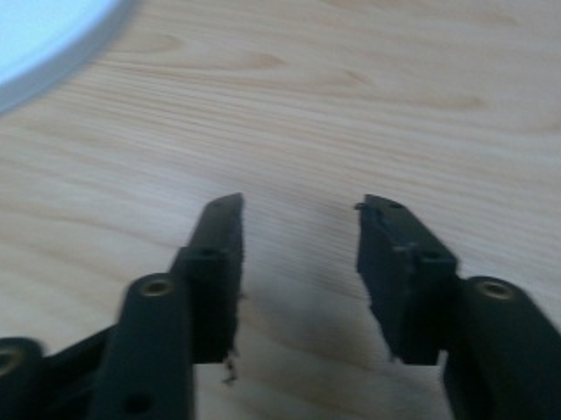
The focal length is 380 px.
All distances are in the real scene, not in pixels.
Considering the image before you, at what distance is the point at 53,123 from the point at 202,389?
0.123 m

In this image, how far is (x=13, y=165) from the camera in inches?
5.66

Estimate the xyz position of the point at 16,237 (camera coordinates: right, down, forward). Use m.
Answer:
(-0.092, 0.010, 0.129)

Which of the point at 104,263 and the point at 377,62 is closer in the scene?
the point at 104,263

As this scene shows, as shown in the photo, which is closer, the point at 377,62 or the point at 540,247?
the point at 540,247

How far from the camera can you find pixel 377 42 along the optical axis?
17.6cm

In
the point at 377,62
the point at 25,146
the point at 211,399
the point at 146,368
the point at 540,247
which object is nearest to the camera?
the point at 146,368

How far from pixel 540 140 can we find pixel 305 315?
0.112 m

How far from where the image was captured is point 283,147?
0.147 m

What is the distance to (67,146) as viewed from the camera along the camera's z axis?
0.148 m

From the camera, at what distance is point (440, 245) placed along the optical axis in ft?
0.248

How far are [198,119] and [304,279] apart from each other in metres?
0.078

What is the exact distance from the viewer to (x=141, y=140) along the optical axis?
149 mm

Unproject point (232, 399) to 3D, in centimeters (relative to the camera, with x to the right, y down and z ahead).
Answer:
(-1.3, 5.3, 10.5)

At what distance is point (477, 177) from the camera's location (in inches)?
5.50

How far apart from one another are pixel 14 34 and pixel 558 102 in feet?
0.778

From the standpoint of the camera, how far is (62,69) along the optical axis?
6.38 inches

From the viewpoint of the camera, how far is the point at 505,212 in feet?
0.434

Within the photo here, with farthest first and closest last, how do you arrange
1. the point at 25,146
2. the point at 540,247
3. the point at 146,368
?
the point at 25,146
the point at 540,247
the point at 146,368

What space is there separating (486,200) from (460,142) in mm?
26

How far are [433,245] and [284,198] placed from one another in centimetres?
6.8

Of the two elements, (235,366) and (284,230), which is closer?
(235,366)

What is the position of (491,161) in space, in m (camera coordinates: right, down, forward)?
(0.077, -0.018, 0.143)
